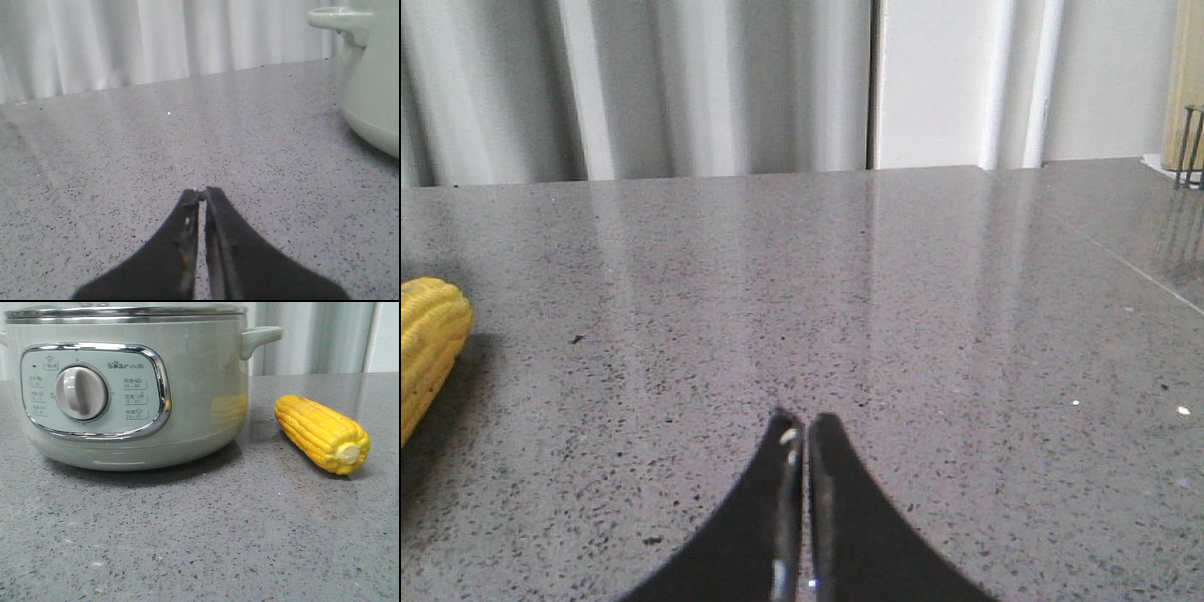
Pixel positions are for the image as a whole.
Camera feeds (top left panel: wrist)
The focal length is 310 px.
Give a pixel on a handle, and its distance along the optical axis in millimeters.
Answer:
[340,17], 240 millimeters

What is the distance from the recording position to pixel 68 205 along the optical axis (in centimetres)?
28.3

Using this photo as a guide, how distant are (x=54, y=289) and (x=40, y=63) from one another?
57.0 centimetres

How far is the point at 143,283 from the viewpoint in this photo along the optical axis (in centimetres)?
5.7

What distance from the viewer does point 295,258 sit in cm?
19.2

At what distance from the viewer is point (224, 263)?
2.66 inches

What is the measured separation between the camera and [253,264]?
6.3cm

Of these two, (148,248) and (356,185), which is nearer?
(148,248)

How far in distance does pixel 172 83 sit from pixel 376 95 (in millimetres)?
444

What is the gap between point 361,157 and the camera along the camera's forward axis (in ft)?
0.926

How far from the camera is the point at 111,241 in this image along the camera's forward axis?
0.754ft

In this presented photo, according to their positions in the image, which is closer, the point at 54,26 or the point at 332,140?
the point at 332,140

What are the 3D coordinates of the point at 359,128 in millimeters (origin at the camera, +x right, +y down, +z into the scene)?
(140, -8, 272)

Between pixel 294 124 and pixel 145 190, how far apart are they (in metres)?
0.196

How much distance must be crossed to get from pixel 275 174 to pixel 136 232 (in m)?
0.130

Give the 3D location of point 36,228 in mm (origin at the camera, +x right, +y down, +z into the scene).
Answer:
(-137, 75, 260)

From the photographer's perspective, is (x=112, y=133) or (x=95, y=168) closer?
(x=95, y=168)

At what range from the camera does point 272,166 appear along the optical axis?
0.953 ft
